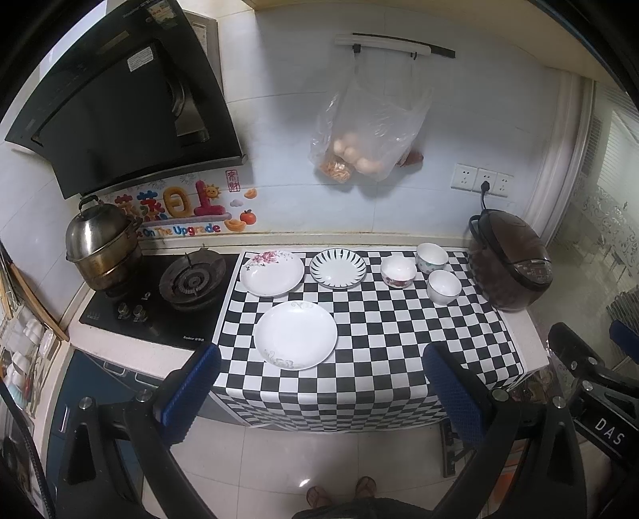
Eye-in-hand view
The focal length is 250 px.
Which half of the picture would contain the plain white bowl at 444,285, left or right, after a flip that keeps the left and right edges where they are?
=> right
Tapping the plain white bowl at 444,285 on its right edge sends it which way, toward the centre or away from the centre of the image?
=> toward the centre
